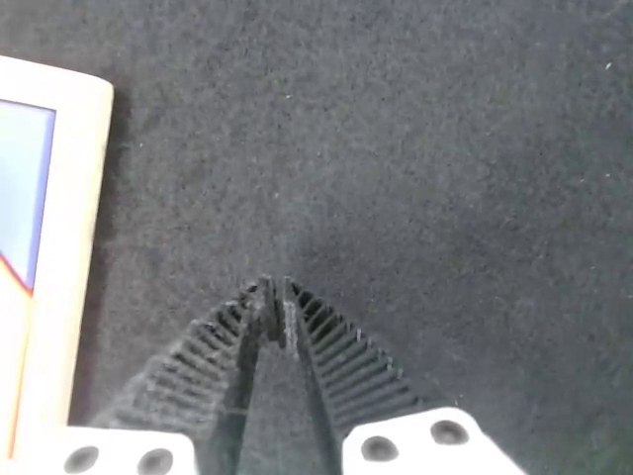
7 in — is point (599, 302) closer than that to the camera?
yes
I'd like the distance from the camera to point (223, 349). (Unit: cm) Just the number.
9.6
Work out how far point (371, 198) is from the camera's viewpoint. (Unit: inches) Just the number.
5.2
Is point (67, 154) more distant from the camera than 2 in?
yes
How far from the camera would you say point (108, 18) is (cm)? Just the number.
12.6
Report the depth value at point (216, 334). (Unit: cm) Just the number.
10.1
